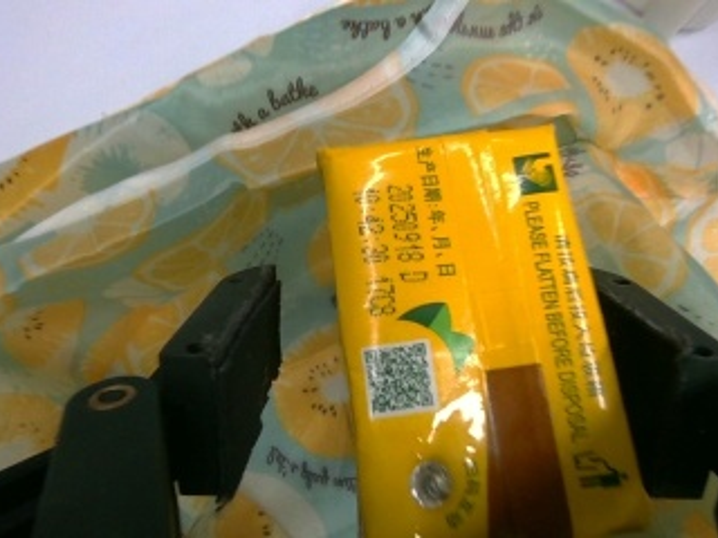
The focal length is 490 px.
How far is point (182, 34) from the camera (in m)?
0.202
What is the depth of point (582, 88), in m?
0.142
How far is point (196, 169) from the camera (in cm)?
11.9
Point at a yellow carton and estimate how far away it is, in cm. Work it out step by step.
Location: (496, 449)
Edge pixels: (347, 355), (601, 326)
Apparent span = √((601 − 347)² + (355 − 326)²) = 256 px
Actual span ≈ 3.9 cm
Depth = focal length × actual span / apparent span = 490 × 3.9 / 256 = 7.5 cm
